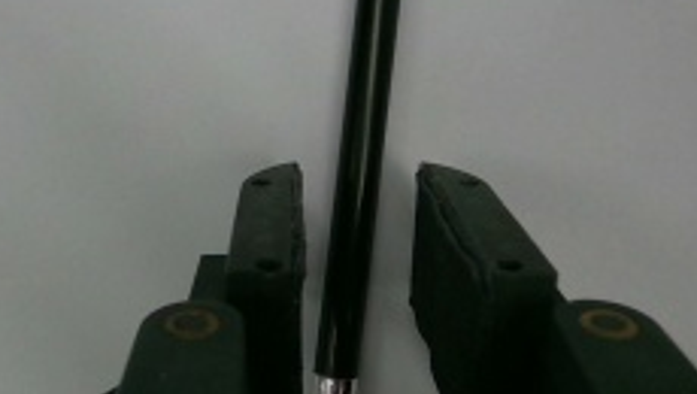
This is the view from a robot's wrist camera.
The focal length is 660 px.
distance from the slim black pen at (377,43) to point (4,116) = 6.6 centimeters
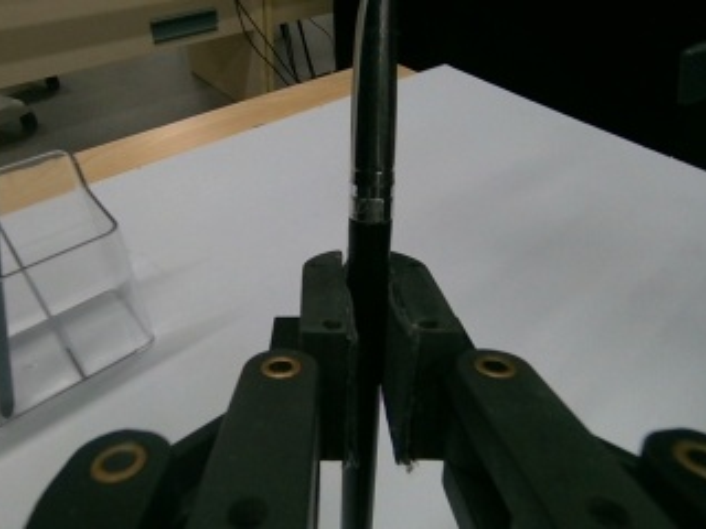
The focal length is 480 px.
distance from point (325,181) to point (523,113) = 24.8 centimeters
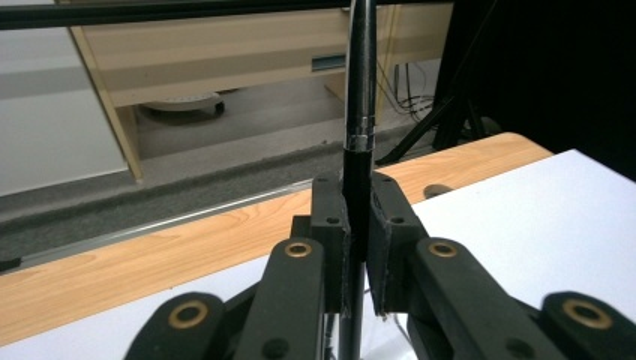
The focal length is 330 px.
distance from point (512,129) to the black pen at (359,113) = 147.4 centimeters
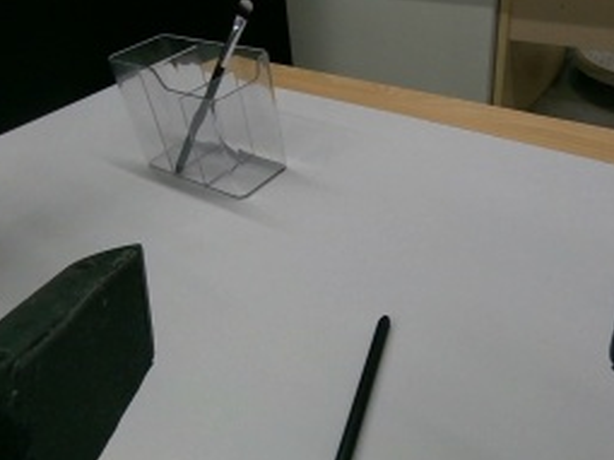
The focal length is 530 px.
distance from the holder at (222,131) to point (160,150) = 9.1 centimeters
